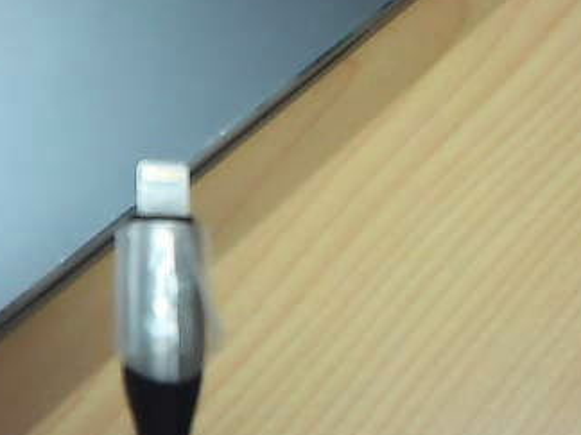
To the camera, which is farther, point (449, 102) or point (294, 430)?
point (449, 102)

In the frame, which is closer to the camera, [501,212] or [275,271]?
[275,271]

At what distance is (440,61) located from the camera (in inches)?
9.65

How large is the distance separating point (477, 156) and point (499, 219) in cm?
2.0

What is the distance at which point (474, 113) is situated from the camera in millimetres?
238

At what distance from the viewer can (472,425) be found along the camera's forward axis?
0.633 ft

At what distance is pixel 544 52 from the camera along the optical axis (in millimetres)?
255

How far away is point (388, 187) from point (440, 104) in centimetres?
3.5

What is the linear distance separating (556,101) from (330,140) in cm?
7.4

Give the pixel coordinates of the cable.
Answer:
(156,303)

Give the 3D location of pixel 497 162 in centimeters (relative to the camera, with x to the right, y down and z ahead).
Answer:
(5.8, -1.6, 23.1)

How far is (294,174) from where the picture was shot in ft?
0.707

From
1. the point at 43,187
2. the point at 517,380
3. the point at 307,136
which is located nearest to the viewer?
the point at 43,187

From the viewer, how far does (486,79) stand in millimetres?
246

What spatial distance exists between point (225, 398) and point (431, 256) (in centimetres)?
6.5

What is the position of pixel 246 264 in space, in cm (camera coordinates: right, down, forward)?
(-1.1, 1.1, 20.0)

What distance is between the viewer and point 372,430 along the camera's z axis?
18.7 cm

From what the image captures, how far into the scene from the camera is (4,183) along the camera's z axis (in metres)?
0.175
